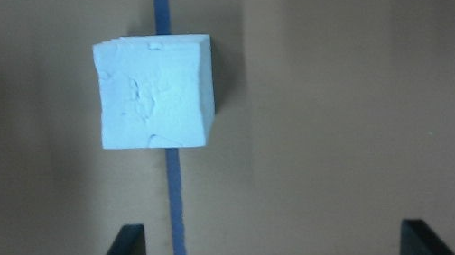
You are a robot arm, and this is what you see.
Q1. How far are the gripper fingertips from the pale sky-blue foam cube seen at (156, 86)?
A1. 105 millimetres

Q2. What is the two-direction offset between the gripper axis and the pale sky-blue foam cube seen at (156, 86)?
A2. 57 millimetres to the left, then 46 millimetres up

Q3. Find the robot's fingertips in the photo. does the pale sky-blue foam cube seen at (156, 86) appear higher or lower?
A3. higher

